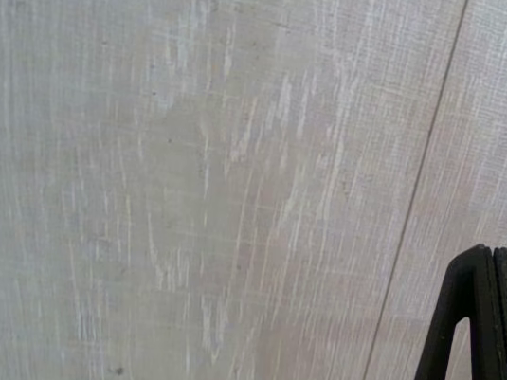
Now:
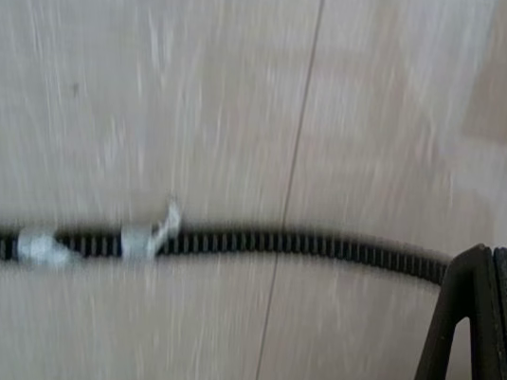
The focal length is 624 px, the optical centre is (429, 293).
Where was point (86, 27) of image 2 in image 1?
[135, 316]
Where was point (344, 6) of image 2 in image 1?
[415, 278]
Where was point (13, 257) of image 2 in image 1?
out of view
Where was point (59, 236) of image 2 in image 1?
out of view
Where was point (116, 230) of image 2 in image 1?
out of view
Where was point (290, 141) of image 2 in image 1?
out of view
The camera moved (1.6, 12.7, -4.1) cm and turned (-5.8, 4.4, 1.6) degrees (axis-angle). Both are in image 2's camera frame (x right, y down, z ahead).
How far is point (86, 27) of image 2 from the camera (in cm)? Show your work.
Match in image 1: (135, 316)
Lens distortion: small
With the camera's turn undone = (135, 316) rotated by (5.8, -4.4, -1.6) degrees = (74, 262)
Disparity in y = 262 - 27 = 235 px
Pixels from centre = 262 - 293 = -31 px
Depth = (focal length * move down - pixels from centre * move ahead) / disparity = (624 * 12.7 - (-31) * (-4.1)) / 235 = (7924.8 - 127.1) / 235 = 7797.7 / 235 = 33.2 cm
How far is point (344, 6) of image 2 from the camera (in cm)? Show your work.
Match in image 1: (415, 278)
Lens distortion: small
With the camera's turn undone = (415, 278) rotated by (5.8, -4.4, -1.6) degrees = (365, 215)
Disparity in y = 215 - 6 = 209 px
Pixels from centre = 215 - 293 = -78 px
Depth = (focal length * move down - pixels from centre * move ahead) / disparity = (624 * 12.7 - (-78) * (-4.1)) / 209 = (7924.8 - 319.8) / 209 = 7605 / 209 = 36.4 cm
